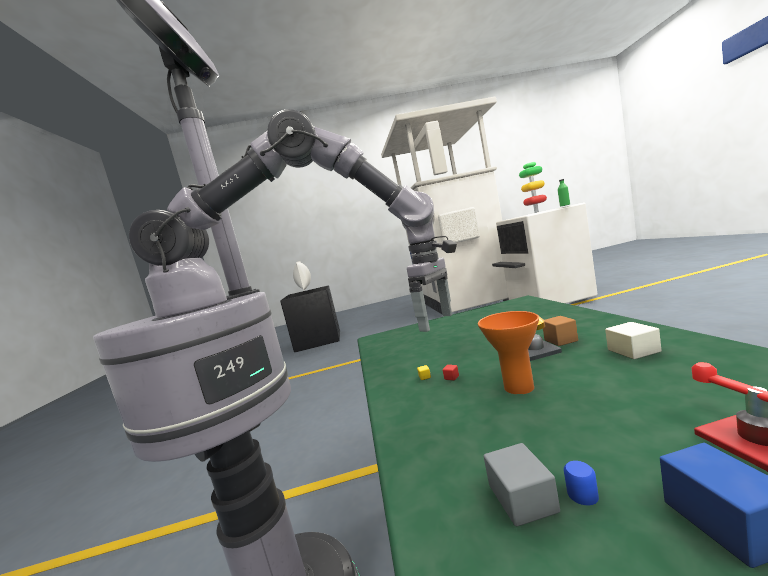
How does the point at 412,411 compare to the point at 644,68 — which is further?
the point at 644,68

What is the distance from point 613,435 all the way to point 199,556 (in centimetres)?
170.4

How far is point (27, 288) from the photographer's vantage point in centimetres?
448.3

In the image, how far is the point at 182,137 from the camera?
5.79 m

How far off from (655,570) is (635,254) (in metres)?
6.79

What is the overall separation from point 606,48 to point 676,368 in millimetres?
8402

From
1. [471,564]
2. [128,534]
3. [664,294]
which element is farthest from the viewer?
[664,294]

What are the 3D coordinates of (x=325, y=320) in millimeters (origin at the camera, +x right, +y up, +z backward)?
(-776, -431, -4165)

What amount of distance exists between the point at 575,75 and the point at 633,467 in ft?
28.23

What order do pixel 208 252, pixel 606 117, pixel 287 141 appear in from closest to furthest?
pixel 287 141 < pixel 208 252 < pixel 606 117

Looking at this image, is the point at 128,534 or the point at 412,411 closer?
the point at 412,411

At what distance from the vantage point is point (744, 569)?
0.29m

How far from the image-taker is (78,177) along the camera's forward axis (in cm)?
588.9

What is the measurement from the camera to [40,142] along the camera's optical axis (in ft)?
17.25

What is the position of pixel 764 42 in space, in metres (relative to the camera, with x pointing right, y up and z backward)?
(5.441, 3.510, -4.492)

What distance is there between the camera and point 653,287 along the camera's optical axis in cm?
355.2

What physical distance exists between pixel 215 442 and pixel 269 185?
20.367ft

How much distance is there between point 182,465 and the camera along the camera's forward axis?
207.5 cm

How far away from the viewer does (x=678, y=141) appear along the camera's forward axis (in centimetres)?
589.6

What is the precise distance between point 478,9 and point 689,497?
571.2cm

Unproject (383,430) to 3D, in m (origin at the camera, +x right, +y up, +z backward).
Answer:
(-0.001, -0.285, -0.628)

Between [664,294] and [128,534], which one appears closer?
[128,534]

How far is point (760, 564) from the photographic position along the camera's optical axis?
28.6 cm
